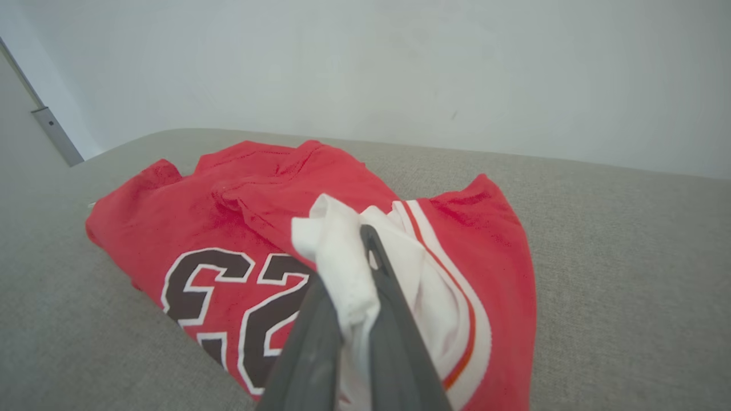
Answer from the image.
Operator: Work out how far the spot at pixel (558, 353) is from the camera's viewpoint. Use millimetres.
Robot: 123 millimetres
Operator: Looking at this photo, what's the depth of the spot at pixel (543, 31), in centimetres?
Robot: 36.8 centimetres
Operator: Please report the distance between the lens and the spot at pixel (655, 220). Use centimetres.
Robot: 18.1 centimetres
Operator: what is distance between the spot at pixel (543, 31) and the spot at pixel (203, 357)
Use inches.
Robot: 20.2 inches
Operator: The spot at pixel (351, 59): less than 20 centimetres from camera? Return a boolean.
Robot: False
